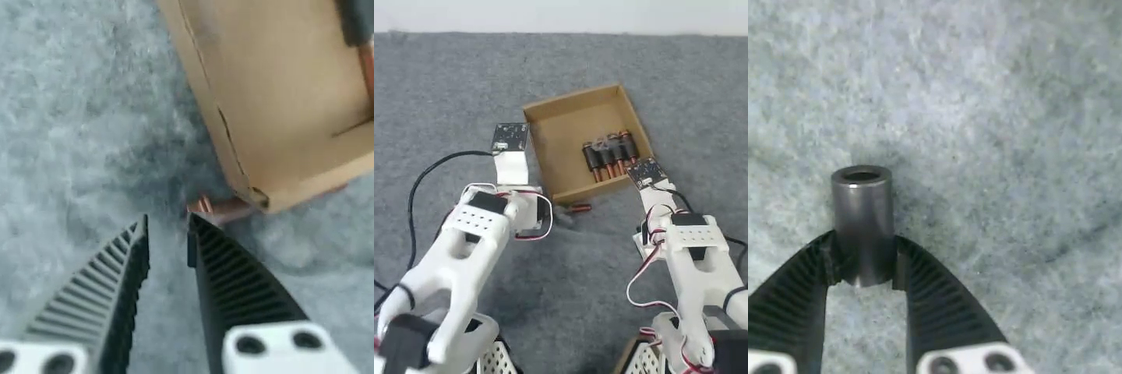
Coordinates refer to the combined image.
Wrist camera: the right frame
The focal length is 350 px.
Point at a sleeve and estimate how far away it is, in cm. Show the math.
Position in the image: (862, 219)
Edge pixels: (860, 165), (868, 286)
Size in pixels = √((868 - 860)² + (286 - 165)²) = 121 px
Real size ≈ 3.8 cm
Depth = focal length × real size / size in pixels = 350 × 3.8 / 121 = 11.0 cm
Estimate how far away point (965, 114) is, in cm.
11.4
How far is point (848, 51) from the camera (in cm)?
10.6
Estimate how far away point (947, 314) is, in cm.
8.8
